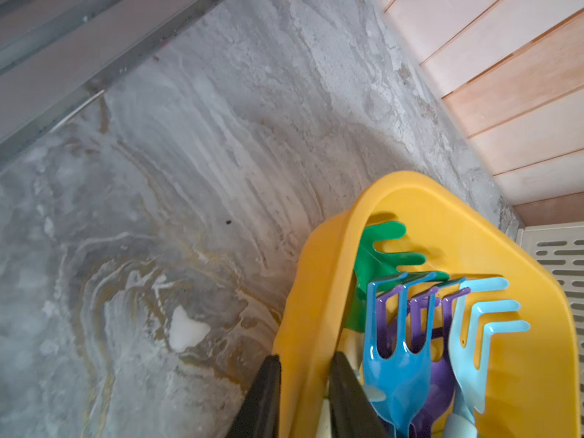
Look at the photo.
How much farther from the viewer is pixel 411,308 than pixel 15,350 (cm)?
5.5 cm.

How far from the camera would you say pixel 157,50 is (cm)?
14.4 cm.

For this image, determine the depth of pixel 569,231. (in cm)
26.6 cm.

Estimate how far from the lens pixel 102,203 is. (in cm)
12.3 cm.

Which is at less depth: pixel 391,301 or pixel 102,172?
Pixel 102,172.

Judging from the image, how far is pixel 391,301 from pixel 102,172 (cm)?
17.6 cm.

